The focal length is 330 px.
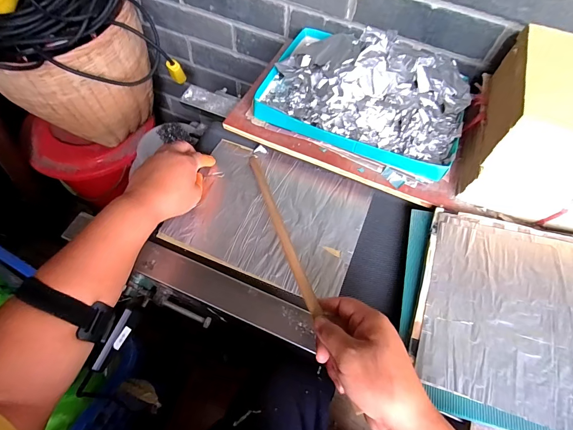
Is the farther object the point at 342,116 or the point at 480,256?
the point at 342,116

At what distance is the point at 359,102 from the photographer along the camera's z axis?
470mm

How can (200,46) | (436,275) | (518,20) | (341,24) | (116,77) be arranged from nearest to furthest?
1. (436,275)
2. (518,20)
3. (341,24)
4. (116,77)
5. (200,46)

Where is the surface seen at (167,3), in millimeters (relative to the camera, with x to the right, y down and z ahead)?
(-242, -431, 663)

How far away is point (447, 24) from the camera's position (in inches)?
19.55

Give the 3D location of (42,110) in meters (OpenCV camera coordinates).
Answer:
(-0.475, -0.203, 0.629)

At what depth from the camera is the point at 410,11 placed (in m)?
0.50

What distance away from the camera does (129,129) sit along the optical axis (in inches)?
30.35

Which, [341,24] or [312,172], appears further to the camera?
[341,24]

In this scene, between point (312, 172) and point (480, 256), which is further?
point (312, 172)

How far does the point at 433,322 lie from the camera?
1.146 feet

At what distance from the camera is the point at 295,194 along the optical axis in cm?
47.2

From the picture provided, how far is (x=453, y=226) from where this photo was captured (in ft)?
1.35

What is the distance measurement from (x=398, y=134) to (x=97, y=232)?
0.40 m

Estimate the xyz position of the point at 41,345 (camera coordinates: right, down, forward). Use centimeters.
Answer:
(-20.1, 10.7, 26.4)

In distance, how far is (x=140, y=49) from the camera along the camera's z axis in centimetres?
65.4

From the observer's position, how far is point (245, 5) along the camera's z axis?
60.4 cm

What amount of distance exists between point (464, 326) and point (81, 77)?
703 millimetres

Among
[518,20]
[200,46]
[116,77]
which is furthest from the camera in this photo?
[200,46]

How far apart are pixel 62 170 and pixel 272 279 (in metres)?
0.68

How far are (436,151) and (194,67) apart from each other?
0.59 m

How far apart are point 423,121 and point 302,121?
169 millimetres

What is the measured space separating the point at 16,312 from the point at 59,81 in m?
0.47
